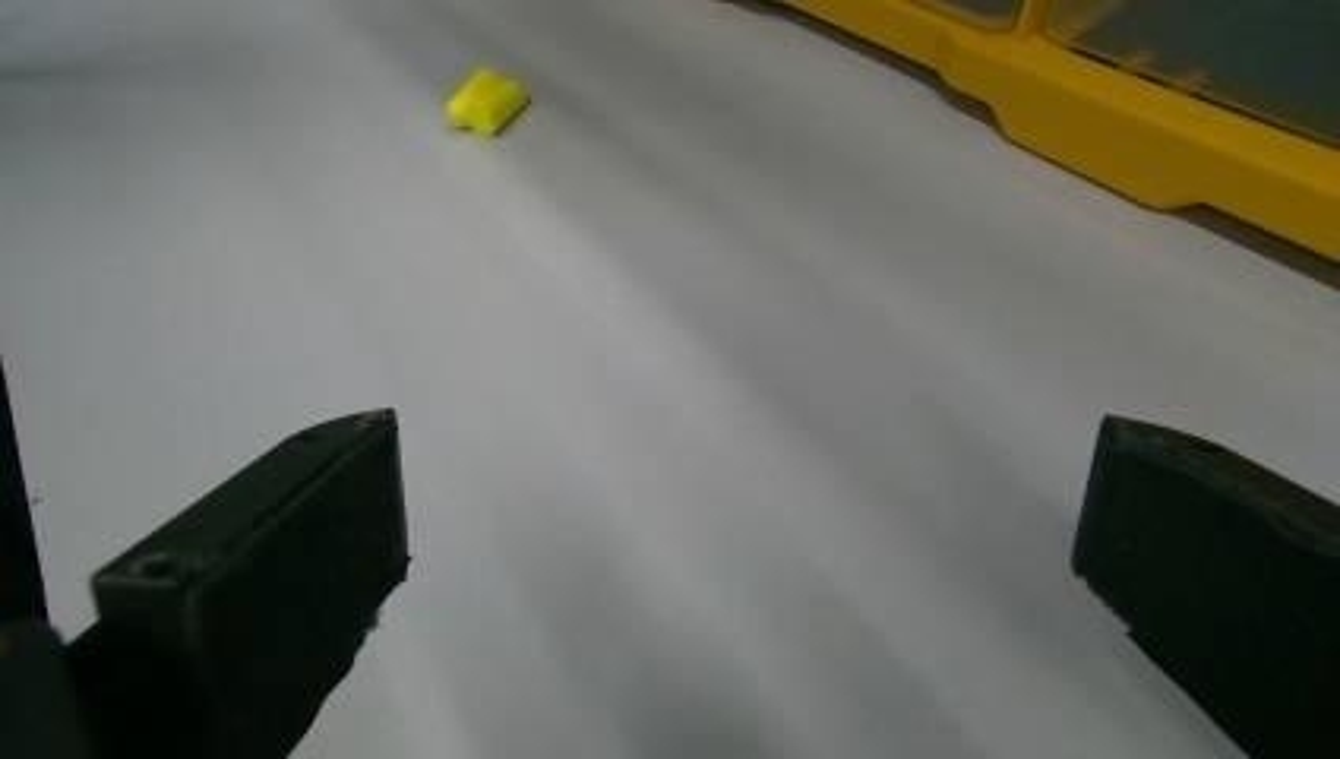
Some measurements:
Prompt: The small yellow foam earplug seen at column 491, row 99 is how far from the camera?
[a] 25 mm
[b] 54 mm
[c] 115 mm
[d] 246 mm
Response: [d] 246 mm

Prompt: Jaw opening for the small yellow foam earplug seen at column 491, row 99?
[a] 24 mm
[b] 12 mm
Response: [a] 24 mm

